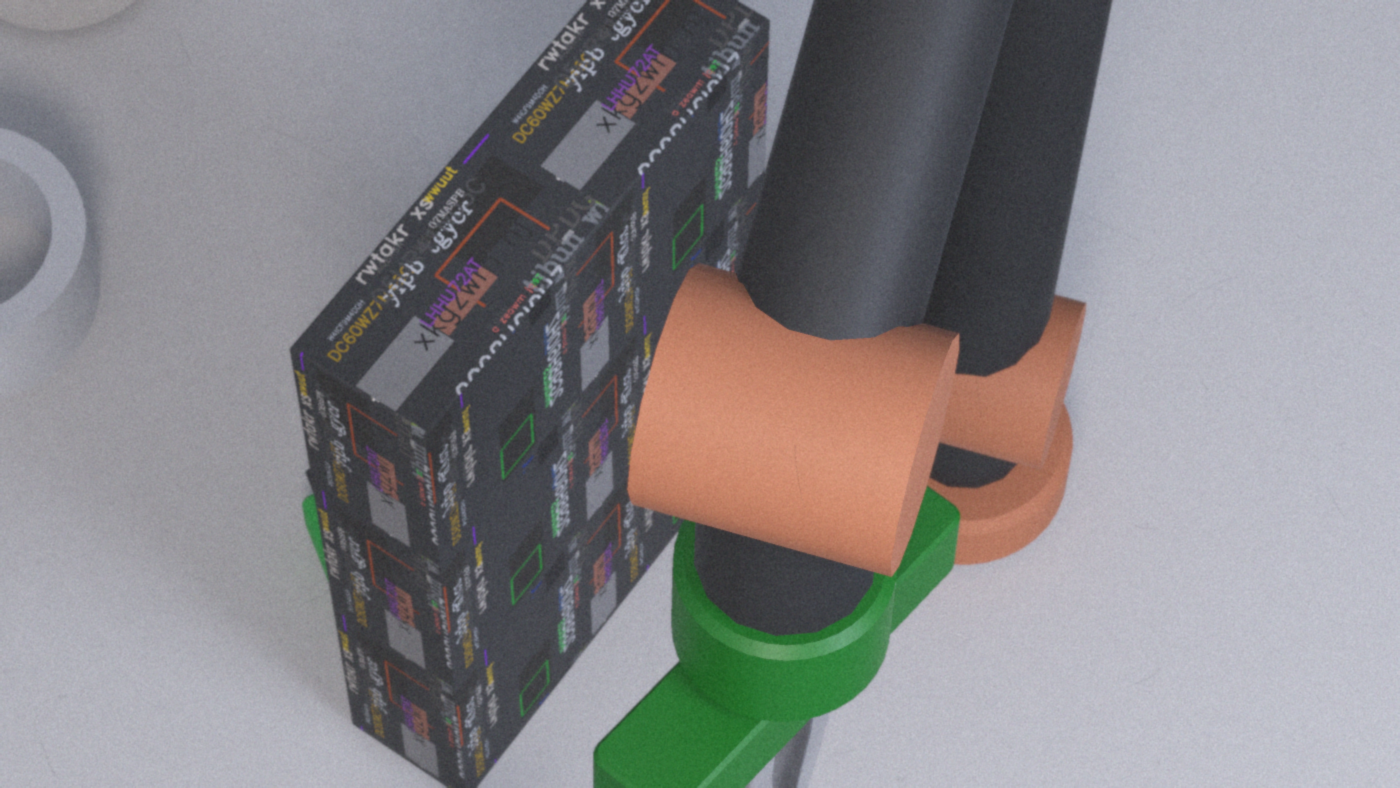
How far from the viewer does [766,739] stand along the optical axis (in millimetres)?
1191

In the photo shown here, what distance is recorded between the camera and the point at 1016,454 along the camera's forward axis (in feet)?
5.22

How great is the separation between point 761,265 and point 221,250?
0.68m

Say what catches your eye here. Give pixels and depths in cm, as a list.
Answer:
- box [522, 373]: 140.3 cm

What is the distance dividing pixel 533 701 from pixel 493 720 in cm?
3.6

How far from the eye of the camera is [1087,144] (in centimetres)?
176.0

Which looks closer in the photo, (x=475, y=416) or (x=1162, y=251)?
(x=475, y=416)

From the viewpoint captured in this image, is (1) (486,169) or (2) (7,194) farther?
(2) (7,194)

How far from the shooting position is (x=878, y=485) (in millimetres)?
1071

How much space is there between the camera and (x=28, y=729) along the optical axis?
163.4 centimetres

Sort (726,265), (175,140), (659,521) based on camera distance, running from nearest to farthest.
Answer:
1. (726,265)
2. (659,521)
3. (175,140)

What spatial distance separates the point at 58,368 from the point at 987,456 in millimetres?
380

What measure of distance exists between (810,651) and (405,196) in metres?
0.64

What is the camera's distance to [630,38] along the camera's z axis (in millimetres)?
1423

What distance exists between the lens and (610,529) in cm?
159.0

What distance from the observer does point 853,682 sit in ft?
3.85

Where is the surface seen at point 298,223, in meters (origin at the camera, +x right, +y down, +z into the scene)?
(-0.165, -0.070, 1.740)

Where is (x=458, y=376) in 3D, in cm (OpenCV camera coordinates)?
(-7.8, -0.6, 136.2)
